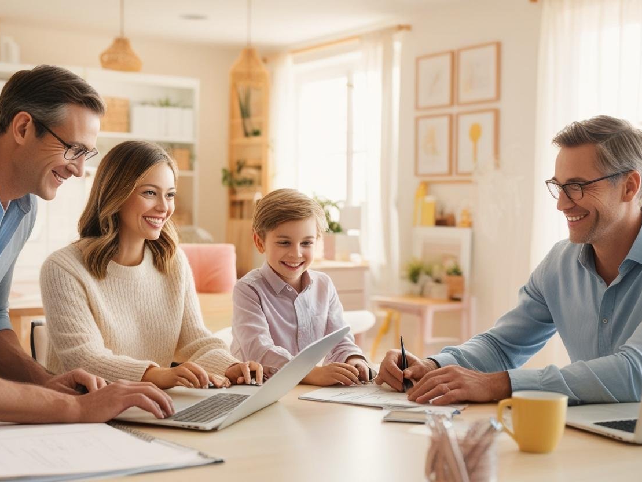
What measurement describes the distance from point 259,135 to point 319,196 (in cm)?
106

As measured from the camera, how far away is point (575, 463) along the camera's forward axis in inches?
48.9

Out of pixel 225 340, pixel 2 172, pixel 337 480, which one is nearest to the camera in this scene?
pixel 337 480

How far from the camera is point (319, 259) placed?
21.1 feet

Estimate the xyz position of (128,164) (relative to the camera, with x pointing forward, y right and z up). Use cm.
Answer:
(212, -49, 19)

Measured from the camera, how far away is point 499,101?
5596 mm

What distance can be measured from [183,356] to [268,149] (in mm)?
5614

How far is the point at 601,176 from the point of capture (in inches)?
79.3

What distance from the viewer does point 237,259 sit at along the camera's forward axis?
25.7ft

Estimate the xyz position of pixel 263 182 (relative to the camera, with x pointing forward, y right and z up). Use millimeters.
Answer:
(7701, -537, 545)

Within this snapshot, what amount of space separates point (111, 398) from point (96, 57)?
6.48 metres

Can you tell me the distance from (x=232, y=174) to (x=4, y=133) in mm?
6361

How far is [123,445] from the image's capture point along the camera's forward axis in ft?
4.14

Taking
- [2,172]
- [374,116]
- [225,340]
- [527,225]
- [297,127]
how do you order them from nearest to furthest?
1. [2,172]
2. [225,340]
3. [527,225]
4. [374,116]
5. [297,127]

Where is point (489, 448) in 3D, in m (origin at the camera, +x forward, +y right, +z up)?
(1.03, 0.21, -0.26)

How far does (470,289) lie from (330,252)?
1.19m

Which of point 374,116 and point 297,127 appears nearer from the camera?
point 374,116

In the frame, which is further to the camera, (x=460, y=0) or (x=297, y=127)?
(x=297, y=127)

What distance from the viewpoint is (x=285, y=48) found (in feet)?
25.6

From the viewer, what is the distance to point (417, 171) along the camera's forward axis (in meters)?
6.24

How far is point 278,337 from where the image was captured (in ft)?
7.56

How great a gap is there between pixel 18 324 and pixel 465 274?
320 centimetres

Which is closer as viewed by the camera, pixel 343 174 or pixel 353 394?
pixel 353 394
